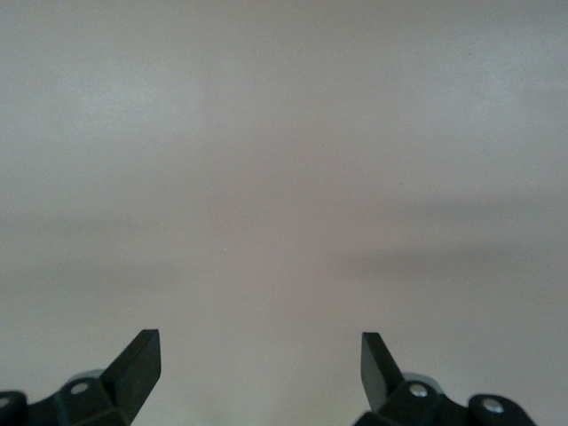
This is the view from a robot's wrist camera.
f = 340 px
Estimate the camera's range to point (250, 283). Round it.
Roughly 22 inches.
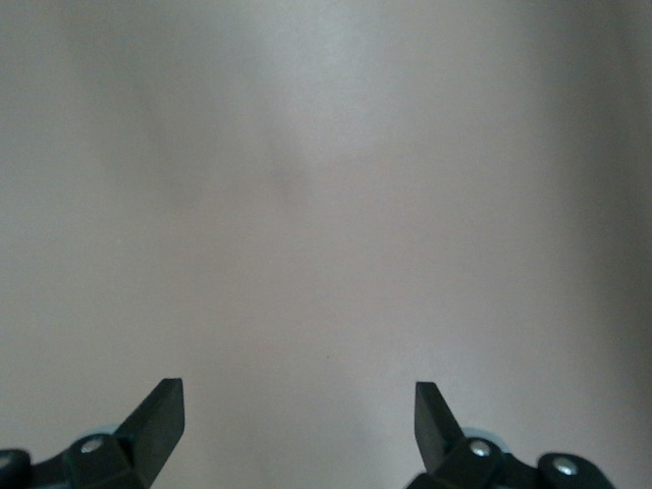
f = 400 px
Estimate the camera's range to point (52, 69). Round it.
Roughly 14 inches.
